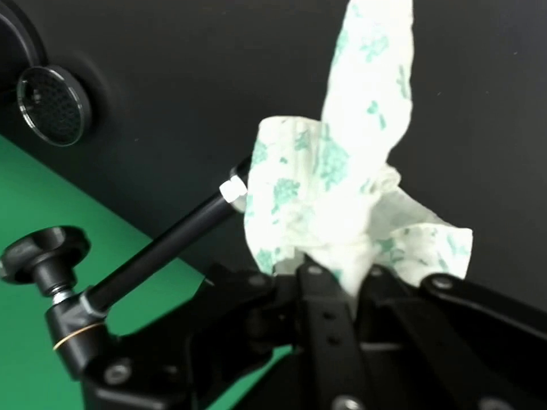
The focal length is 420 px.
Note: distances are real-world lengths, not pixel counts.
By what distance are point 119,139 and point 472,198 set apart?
382 millimetres

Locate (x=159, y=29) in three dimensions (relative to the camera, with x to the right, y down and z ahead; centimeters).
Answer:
(-11.2, -17.2, 40.4)

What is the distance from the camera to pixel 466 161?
37.6 cm

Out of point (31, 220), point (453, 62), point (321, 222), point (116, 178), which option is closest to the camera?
point (321, 222)

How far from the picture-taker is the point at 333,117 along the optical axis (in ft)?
0.417

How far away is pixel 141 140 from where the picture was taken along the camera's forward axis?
0.478 m

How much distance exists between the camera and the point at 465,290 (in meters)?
0.121

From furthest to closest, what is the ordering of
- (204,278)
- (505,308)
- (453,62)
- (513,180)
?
(204,278)
(513,180)
(453,62)
(505,308)

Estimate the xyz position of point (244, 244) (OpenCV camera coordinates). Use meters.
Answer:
(-0.036, 0.048, 0.508)

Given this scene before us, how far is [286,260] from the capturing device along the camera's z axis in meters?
0.152

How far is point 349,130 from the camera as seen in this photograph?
0.124 metres

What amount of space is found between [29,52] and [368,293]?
487mm

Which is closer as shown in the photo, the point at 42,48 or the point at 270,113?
the point at 270,113

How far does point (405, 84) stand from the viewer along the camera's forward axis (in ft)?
0.411

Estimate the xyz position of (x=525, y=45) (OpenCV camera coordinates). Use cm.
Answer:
(18.4, -11.7, 32.1)

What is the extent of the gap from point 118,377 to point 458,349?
70 mm

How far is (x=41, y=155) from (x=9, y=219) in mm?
193

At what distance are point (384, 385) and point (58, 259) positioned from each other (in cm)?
30.3

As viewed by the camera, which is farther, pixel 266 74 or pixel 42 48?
pixel 42 48

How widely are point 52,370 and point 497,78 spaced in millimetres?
594

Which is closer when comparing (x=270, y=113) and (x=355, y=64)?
(x=355, y=64)

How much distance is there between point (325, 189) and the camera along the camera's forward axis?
5.28 inches

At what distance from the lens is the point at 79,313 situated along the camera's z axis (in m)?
0.312
